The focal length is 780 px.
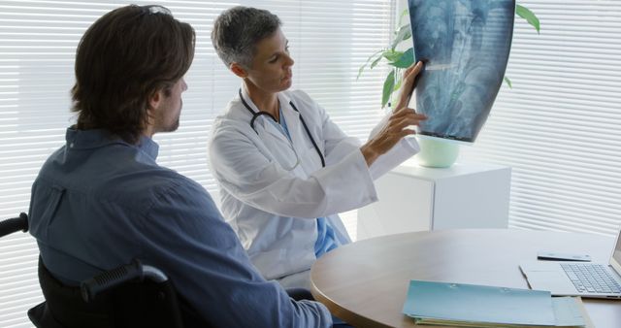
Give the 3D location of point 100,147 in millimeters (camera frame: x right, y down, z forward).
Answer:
(-365, -28, 1356)

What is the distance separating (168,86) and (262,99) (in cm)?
110

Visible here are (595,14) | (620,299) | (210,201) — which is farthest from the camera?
(595,14)

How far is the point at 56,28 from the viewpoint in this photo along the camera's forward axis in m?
2.71

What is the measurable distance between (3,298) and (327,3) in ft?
6.41

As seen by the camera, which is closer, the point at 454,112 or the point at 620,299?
the point at 620,299

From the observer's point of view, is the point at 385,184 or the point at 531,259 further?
the point at 385,184

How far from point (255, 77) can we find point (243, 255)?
114cm

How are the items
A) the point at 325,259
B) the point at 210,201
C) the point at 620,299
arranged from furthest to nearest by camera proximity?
the point at 325,259 → the point at 620,299 → the point at 210,201

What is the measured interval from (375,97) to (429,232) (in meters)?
1.91

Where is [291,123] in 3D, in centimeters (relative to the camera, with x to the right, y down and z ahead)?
(-6, -13, 254)

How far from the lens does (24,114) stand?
2666mm

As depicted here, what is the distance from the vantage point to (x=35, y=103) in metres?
2.69

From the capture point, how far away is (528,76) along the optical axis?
3.64 m

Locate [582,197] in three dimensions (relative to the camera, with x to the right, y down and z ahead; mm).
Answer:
(1231, 151, 3533)

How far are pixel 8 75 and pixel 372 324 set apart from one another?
166cm

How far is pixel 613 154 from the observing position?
11.2 ft

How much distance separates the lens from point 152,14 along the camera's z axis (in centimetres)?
136

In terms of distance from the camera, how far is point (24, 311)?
281 cm

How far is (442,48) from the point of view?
89.8 inches

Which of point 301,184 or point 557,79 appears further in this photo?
point 557,79

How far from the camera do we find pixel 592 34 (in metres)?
3.40

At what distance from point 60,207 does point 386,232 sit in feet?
7.56
